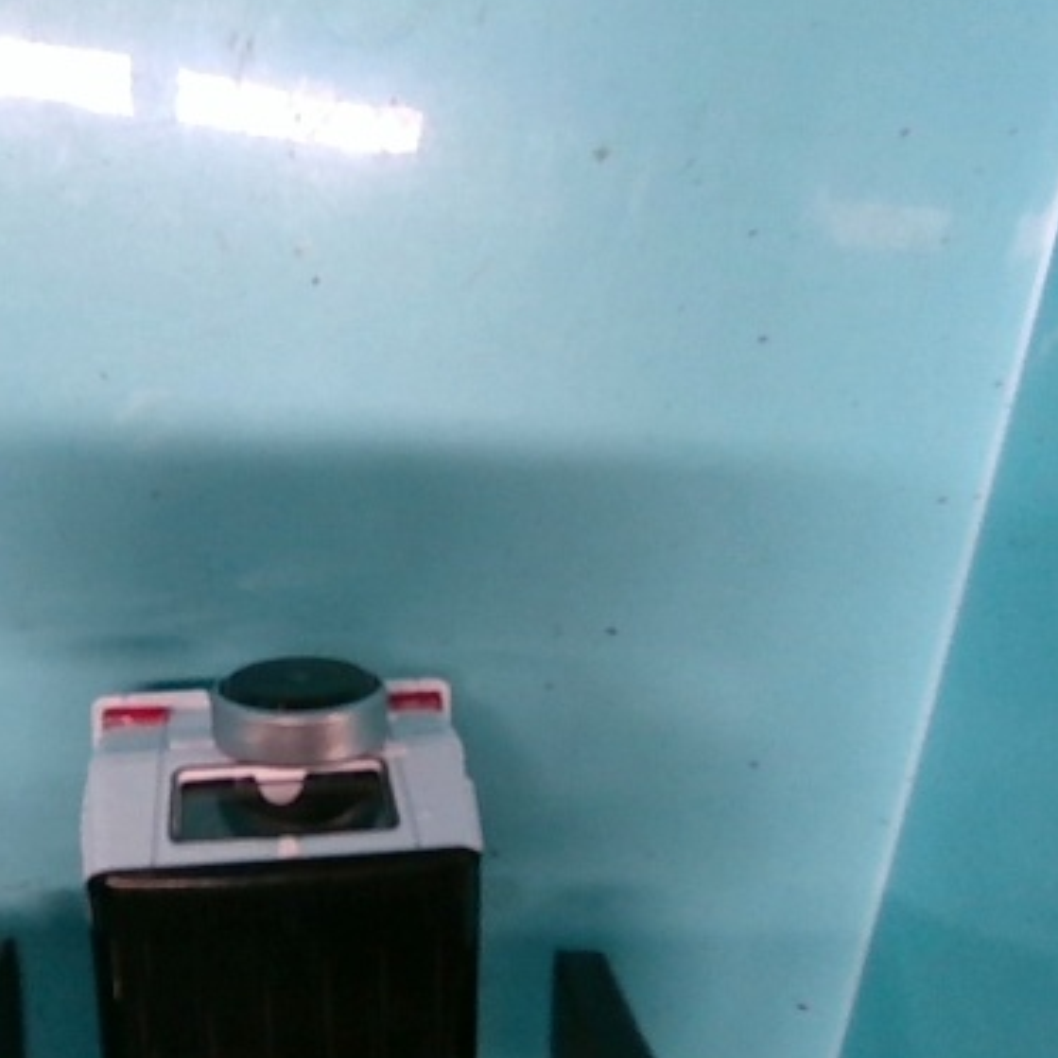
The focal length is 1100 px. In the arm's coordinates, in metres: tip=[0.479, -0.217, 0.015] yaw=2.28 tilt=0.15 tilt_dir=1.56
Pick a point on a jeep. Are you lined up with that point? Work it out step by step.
Jeep: pixel (276, 999)
Spot straight below the gripper: (294, 993)
Offset right in the image: about -0.004 m
Offset up in the image: about 0.022 m
Image right, in the arm's axes = (cos(yaw), sin(yaw)) = (cos(2.28), sin(2.28)) = (-0.651, 0.759)
Image up, in the arm's axes = (-sin(yaw), cos(yaw)) = (-0.759, -0.651)
Move = offset right * image right + offset up * image up = -0.004 * (-0.651, 0.759) + 0.022 * (-0.759, -0.651) = (-0.014, -0.017) m
Goal = tip + move = (0.479, -0.217) + (-0.014, -0.017) = (0.465, -0.234) m
Distance to move = sqrt((-0.014)^2 + (-0.017)^2) = 0.022 m
Lined up (within 0.02 m)? 0.022 >= 0.02, so no
